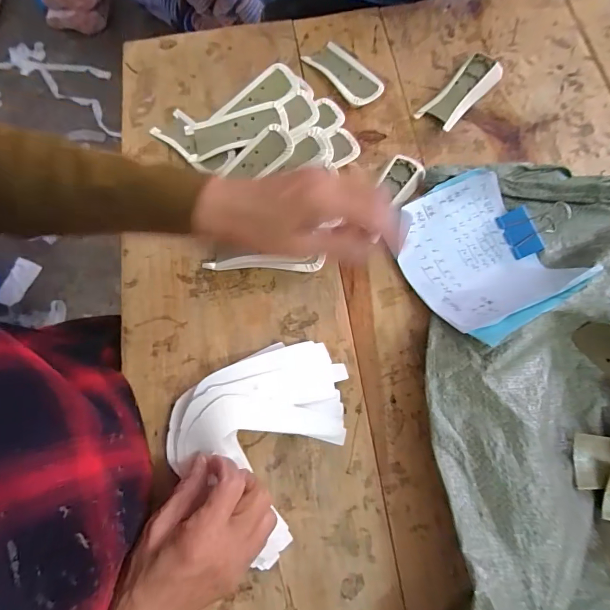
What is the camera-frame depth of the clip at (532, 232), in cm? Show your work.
Edge pixels: (497, 218), (570, 217)
Physical size across the line of sight ~ 7.6 cm
Size in pixels = sqrt((570 - 497)**2 + (218 - 217)**2) = 73 px
Focal length ~ 360 px
Distance from the camera = focal length * physical size / size in pixels = 360 * 7.6 / 73 = 37.5 cm
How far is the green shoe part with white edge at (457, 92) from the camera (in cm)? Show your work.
Edge pixels: (481, 53), (416, 119)
Physical size across the line of sight ~ 11.3 cm
Size in pixels = sqrt((481 - 416)**2 + (119 - 53)**2) = 93 px
Distance from the camera = focal length * physical size / size in pixels = 360 * 11.3 / 93 = 43.7 cm
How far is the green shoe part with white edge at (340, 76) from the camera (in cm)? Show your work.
Edge pixels: (319, 50), (374, 100)
Physical size across the line of sight ~ 9.5 cm
Size in pixels = sqrt((374 - 319)**2 + (100 - 50)**2) = 74 px
Distance from the camera = focal length * physical size / size in pixels = 360 * 9.5 / 74 = 46.2 cm
